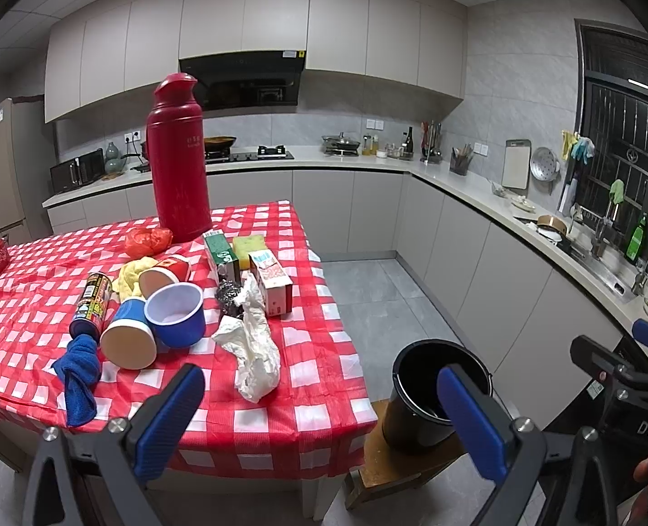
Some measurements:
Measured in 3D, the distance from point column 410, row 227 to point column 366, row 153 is 0.77 meters.
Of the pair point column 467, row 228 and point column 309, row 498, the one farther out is point column 467, row 228.
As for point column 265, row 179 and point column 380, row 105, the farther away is point column 380, row 105.
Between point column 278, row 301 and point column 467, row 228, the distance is 1.37 meters.
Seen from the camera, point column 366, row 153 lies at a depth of 2.23 meters.
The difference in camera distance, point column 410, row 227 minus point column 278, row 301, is 1.65 meters.
